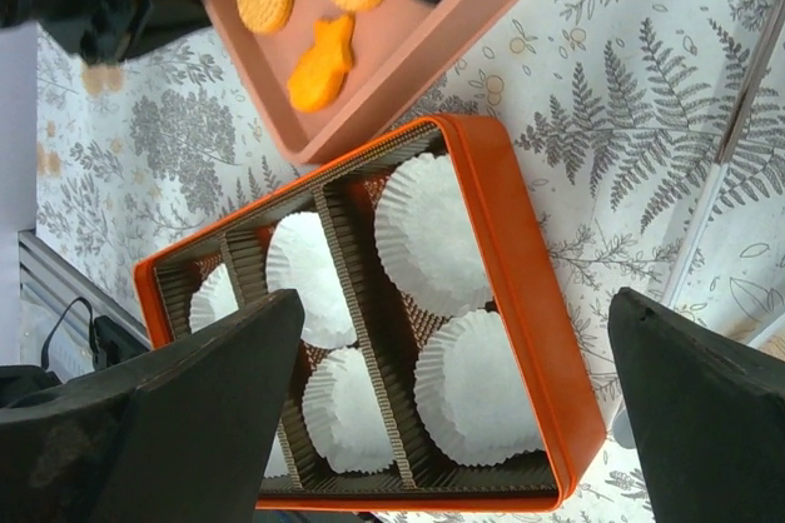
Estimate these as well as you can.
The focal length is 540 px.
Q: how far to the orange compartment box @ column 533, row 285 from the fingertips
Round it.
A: 13 centimetres
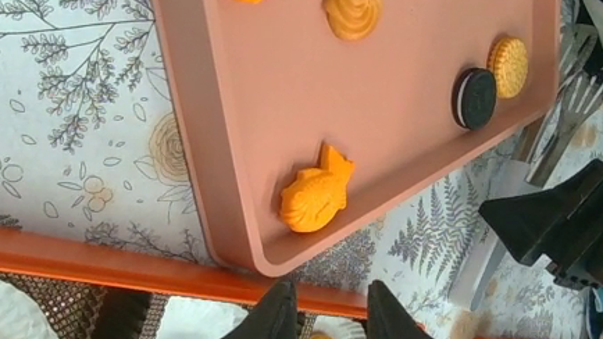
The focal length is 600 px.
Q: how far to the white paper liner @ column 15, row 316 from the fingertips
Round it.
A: 19 centimetres
